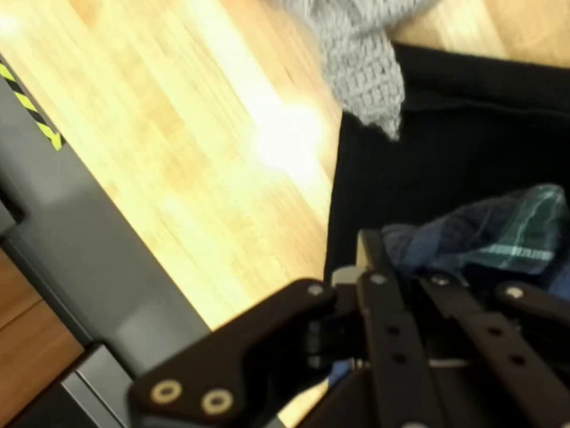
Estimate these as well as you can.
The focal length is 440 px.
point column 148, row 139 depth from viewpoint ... 35.8 cm.
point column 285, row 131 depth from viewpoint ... 30.4 cm.
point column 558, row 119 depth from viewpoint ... 21.6 cm.
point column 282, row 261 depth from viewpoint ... 35.9 cm.
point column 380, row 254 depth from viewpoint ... 14.4 cm.
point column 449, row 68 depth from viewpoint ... 23.2 cm.
